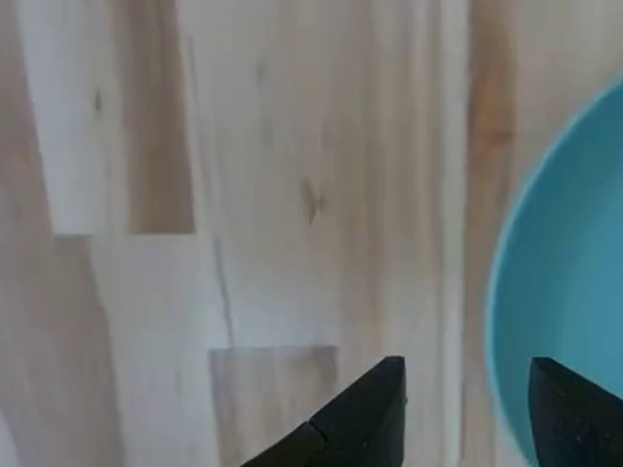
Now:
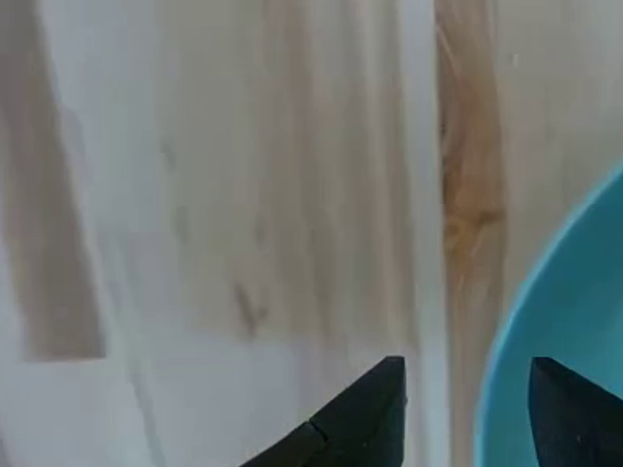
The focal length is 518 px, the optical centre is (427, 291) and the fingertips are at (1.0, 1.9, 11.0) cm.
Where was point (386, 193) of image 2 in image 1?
[425, 114]
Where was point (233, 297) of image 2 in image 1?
[301, 192]
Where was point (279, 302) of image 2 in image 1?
[337, 200]
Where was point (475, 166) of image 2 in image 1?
[493, 94]
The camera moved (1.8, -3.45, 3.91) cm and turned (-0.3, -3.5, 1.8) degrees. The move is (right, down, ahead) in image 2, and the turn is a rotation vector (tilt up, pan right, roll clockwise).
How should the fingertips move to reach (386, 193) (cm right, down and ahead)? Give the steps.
Same point in image 1: (425, 114)
Lens distortion: small
Without the rotation = (425, 114) rotated by (0.3, 3.5, -1.8) degrees = (451, 110)
Parallax in y = 110 − 193 = -83 px
Pixels from centre = 110 − 291 = -181 px
Depth = (focal length × move down − pixels from centre × move ahead) / parallax = (518 × (-3.45) − (-181) × 3.91) / (-83) = (-1787.1 − (-707.71)) / (-83) = -1079.39 / (-83) = 13.0 cm
Right of the camera = (x − centre x) × depth / focal length = (386 − 427) × 13.0 / 518 = -1.0 cm
Down from the camera = (y − centre y) × depth / focal length = (193 − 291) × 13.0 / 518 = -2.5 cm
Offset = (right, down, depth) − fingertips = (-1.0, -2.5, 13.0) − (1.0, 1.9, 11.0) = (-2.0, -4.4, 2.0) cm
Between the fingers? no
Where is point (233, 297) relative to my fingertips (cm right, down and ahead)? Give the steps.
Same point in image 1: (301, 192)
Lens distortion: small
Without the rotation = (301, 192) rotated by (0.3, 3.5, -1.8) degrees = (331, 194)
Parallax in y = 194 − 297 = -103 px
Pixels from centre = 194 − 291 = -97 px
Depth = (focal length × move down − pixels from centre × move ahead) / parallax = (518 × (-3.45) − (-97) × 3.91) / (-103) = (-1787.1 − (-379.27)) / (-103) = -1407.83 / (-103) = 13.7 cm
Right of the camera = (x − centre x) × depth / focal length = (233 − 427) × 13.7 / 518 = -5.1 cm
Down from the camera = (y − centre y) × depth / focal length = (297 − 291) × 13.7 / 518 = 0.2 cm
Offset = (right, down, depth) − fingertips = (-5.1, 0.2, 13.7) − (1.0, 1.9, 11.0) = (-6.1, -1.7, 2.7) cm
Between the fingers? no
